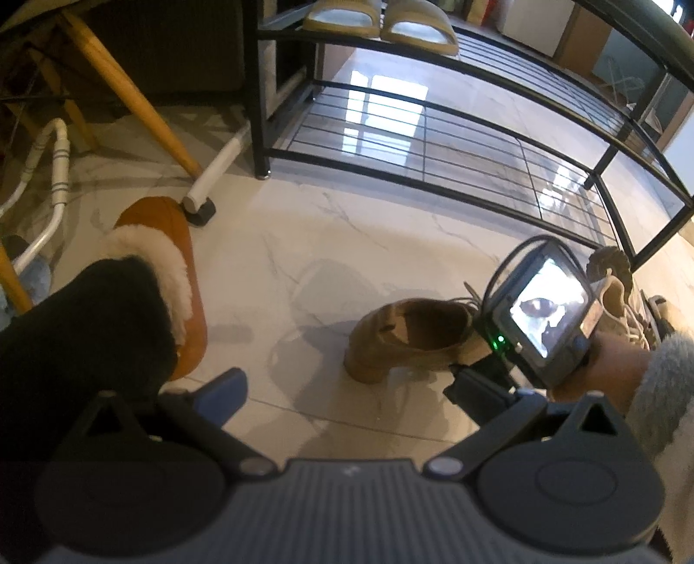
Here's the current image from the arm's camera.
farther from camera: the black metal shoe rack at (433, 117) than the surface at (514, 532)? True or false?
True.
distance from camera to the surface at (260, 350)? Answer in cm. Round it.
37 centimeters.
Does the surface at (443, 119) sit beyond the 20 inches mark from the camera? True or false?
True.
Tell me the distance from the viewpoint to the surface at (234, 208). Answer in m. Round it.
0.47 meters.
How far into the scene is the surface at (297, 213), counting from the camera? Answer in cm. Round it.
47 centimeters.
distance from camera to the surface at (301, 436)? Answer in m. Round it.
0.33 meters.
